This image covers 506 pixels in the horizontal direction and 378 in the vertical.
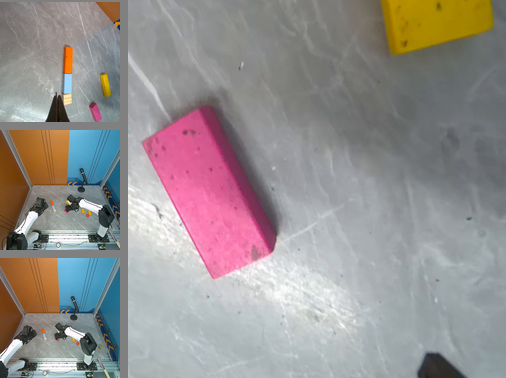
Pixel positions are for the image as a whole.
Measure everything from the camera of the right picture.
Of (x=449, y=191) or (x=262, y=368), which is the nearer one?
(x=449, y=191)

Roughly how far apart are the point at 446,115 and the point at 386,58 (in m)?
0.029

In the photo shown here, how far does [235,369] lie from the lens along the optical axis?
0.591ft

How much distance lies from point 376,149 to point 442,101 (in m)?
0.028

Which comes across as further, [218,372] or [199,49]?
[218,372]

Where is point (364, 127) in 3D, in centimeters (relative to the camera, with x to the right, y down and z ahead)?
(1.7, -2.3, 15.1)

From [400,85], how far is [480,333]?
3.87 inches

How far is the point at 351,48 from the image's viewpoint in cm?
14.4

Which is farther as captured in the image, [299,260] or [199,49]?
[299,260]

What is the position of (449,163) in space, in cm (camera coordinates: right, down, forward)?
(4.8, -0.9, 15.4)

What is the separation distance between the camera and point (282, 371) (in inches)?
7.06

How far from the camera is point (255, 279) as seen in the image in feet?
0.552

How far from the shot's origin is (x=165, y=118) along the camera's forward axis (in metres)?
0.151

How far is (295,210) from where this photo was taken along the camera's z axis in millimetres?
160

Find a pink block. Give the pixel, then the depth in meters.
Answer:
(211,191), 0.143 meters

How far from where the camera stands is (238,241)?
0.147 metres

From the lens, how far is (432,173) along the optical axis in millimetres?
155
